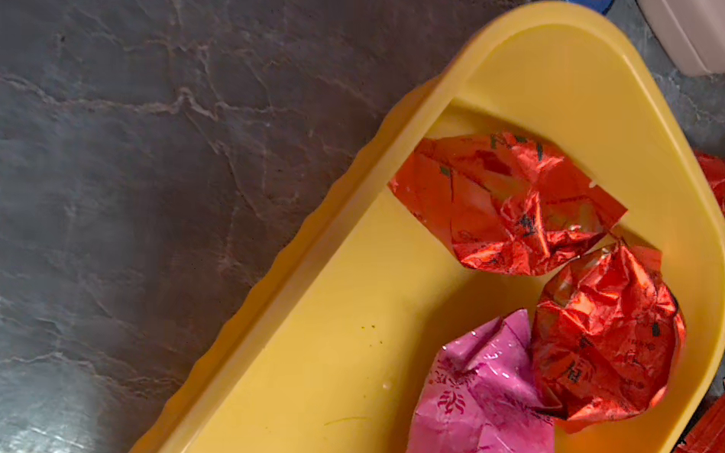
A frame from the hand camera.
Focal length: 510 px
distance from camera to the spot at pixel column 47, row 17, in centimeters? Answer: 16.1 centimetres
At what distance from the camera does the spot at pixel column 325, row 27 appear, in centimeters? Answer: 19.9 centimetres
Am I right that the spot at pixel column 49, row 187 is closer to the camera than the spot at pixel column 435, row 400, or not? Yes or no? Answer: yes
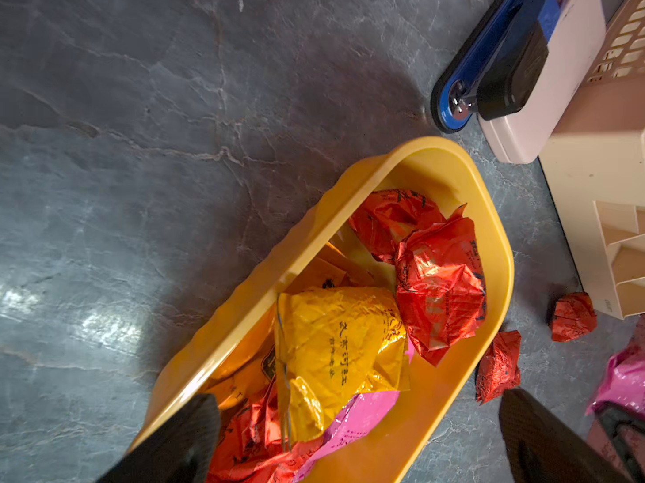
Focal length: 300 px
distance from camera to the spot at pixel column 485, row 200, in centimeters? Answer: 17.8 centimetres
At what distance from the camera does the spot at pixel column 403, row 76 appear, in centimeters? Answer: 21.0 centimetres
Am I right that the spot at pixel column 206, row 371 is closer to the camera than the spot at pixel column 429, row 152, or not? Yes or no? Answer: yes
